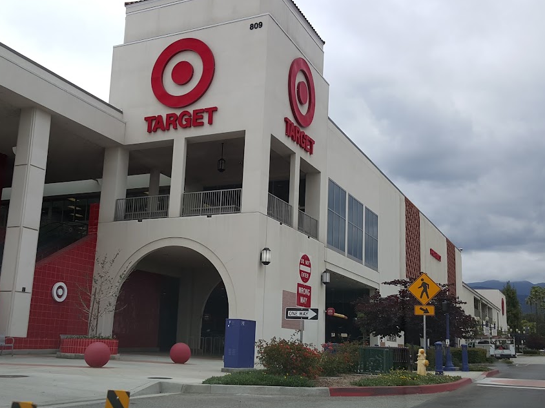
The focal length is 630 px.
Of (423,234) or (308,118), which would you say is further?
(423,234)

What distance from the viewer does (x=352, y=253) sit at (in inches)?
1440

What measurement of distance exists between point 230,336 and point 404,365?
306 inches

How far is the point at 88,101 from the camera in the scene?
25.5 m

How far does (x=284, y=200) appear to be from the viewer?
34600mm

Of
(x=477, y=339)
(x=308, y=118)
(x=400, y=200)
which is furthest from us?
(x=477, y=339)

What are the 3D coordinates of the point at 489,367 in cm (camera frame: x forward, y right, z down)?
(3577, 1197, 905)

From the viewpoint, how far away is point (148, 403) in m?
11.3

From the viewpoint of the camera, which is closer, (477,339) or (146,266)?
(146,266)

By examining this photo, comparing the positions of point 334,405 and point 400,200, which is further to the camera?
point 400,200

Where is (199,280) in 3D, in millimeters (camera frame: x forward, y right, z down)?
(34026, -3983, 4172)

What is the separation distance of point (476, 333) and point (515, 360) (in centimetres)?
1732

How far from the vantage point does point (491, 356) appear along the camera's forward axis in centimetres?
5659

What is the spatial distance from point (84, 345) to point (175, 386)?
10.4 meters

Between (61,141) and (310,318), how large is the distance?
1611cm

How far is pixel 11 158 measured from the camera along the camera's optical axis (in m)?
30.8

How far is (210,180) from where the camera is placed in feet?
111

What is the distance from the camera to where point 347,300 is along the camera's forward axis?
43.0 metres

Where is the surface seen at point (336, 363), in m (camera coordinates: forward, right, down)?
(18.00, 1.80, 4.54)

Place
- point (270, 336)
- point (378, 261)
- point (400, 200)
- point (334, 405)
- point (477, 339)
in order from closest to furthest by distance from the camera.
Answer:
point (334, 405)
point (270, 336)
point (378, 261)
point (400, 200)
point (477, 339)

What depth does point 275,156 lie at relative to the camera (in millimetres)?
29867

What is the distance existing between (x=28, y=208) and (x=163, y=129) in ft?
22.3

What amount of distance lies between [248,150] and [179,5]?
801 cm
